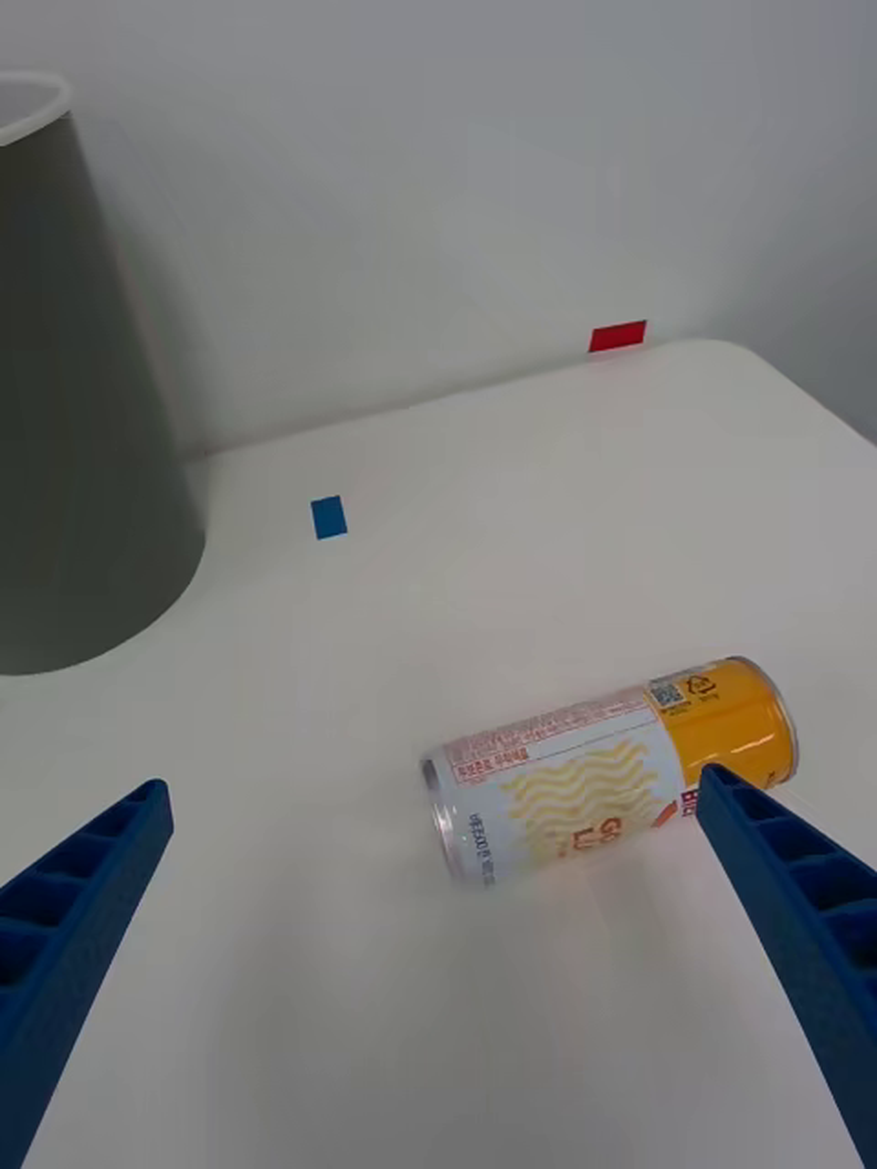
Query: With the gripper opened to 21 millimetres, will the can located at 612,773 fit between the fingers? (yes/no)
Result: No.
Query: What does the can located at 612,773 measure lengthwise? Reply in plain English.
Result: About 133 millimetres, I think.
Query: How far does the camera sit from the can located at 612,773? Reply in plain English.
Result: Somewhere near 250 millimetres.
